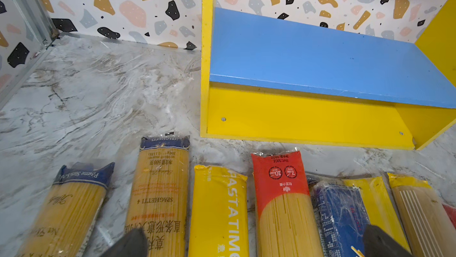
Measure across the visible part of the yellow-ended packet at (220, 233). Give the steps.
True span ≈ 7.8 cm
Opposite edges: (190, 233), (247, 233)
Span in pixels = 247 − 190 = 57 px
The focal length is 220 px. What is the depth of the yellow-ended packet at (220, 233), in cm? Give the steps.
Distance = focal length × true span ÷ span in pixels = 220 × 7.8 ÷ 57 = 30.1 cm
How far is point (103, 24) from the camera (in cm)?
53.0
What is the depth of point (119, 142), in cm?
37.1
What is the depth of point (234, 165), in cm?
39.0
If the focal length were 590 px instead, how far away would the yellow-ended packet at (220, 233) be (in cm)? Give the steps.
Distance = focal length × true span ÷ span in pixels = 590 × 7.8 ÷ 57 = 80.7 cm
